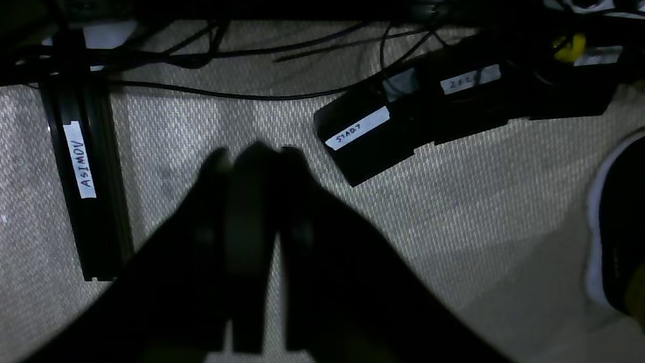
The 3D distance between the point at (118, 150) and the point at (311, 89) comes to 22.3 centimetres.
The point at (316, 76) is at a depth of 53.3 centimetres.
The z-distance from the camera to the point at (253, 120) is 53.8 centimetres.
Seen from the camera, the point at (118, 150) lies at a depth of 51.8 centimetres.
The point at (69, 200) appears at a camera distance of 50.7 centimetres.
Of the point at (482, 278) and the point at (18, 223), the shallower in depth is the point at (18, 223).
